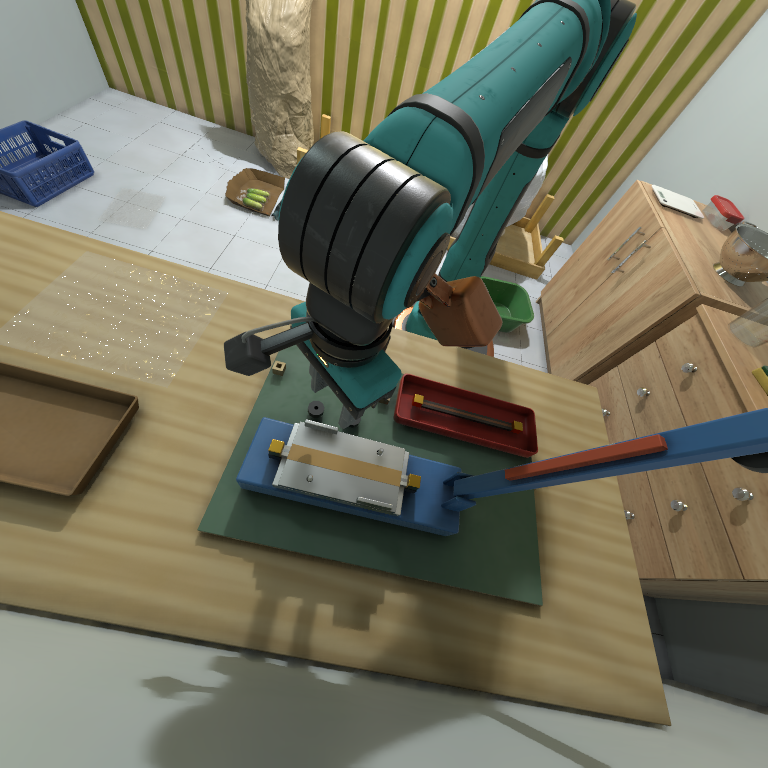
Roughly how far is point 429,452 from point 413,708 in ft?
0.988

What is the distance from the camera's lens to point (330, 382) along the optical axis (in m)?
0.299

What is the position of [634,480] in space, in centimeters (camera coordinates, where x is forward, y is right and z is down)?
(112.6, 88.3, 34.0)

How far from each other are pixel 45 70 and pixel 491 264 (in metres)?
2.984

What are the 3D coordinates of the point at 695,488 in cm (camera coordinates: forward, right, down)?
(93.6, 91.2, 30.6)

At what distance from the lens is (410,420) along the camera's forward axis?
52.1cm

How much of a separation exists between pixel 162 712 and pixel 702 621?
1.747 metres

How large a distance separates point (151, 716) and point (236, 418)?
34.8 cm

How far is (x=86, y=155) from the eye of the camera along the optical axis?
1900mm

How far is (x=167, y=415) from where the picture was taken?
476mm

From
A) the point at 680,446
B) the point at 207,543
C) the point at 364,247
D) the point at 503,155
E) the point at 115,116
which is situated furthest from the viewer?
the point at 115,116

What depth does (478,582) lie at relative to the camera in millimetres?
446

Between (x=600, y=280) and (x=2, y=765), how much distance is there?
78.48 inches

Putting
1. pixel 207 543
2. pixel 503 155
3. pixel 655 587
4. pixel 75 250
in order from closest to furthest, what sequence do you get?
pixel 503 155, pixel 207 543, pixel 75 250, pixel 655 587

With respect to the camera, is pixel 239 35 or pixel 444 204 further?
pixel 239 35

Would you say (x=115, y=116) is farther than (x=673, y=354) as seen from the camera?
Yes

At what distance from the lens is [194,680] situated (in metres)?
0.262

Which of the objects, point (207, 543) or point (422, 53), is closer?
point (207, 543)

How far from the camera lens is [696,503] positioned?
923mm

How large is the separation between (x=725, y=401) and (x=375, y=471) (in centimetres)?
111.6

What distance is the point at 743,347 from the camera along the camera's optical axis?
972 millimetres

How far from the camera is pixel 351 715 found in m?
0.257

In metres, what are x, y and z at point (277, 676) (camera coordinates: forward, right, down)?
(0.314, -0.105, 0.287)
